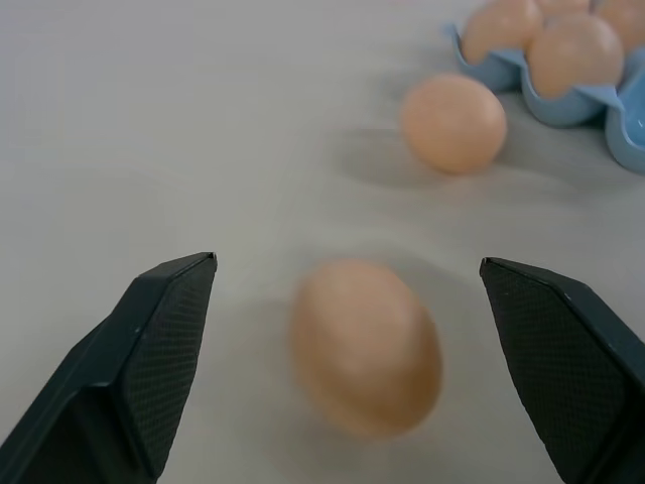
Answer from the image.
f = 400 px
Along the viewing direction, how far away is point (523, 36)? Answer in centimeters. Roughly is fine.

19cm

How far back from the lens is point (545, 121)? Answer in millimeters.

205mm

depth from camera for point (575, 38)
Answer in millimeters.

175mm

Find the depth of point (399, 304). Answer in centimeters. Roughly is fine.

10cm

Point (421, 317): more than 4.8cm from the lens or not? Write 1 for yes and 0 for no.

1

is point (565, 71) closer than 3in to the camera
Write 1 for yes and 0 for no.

0

